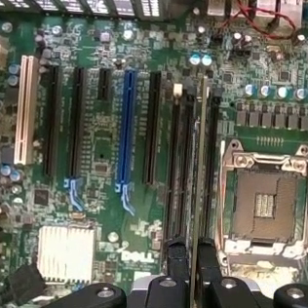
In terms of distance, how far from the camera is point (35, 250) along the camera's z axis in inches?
12.54

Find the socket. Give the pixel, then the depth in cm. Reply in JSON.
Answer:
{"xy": [262, 204], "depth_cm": 30.9}

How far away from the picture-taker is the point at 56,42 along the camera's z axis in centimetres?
31.2

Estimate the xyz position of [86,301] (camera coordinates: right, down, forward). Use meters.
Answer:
(-0.017, 0.038, 0.099)

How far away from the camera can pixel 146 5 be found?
0.27 m

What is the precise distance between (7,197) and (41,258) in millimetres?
58

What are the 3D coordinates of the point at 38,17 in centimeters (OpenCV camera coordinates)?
(-9.5, -11.2, 31.2)

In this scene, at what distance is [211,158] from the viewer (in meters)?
0.30

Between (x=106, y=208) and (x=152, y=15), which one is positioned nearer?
(x=152, y=15)

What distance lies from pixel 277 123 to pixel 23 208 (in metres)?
0.22

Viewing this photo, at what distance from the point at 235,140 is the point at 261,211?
6.0cm

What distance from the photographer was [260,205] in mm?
309

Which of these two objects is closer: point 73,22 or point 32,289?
point 32,289

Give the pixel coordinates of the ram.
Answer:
(199, 151)

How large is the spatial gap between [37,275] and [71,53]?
17.4cm

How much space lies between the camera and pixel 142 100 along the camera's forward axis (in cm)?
31.1

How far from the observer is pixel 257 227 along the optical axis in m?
0.31

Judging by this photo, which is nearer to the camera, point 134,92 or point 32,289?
point 32,289

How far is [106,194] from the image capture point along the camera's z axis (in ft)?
1.03
